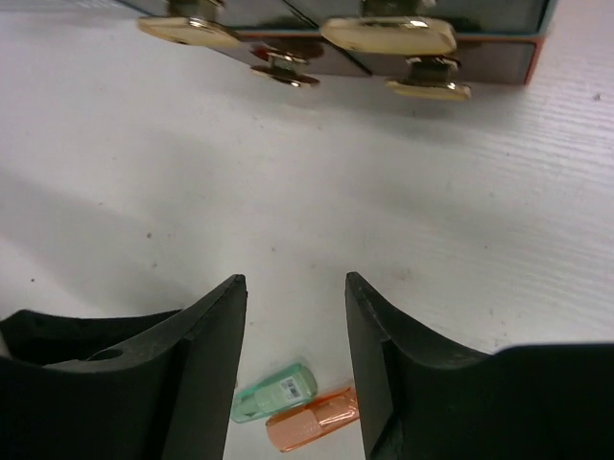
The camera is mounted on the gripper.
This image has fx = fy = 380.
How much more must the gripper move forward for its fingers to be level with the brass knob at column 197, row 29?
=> 6.3 centimetres.
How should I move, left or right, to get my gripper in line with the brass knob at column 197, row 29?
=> Left.
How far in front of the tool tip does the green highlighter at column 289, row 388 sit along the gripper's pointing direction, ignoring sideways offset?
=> 0.6 centimetres.
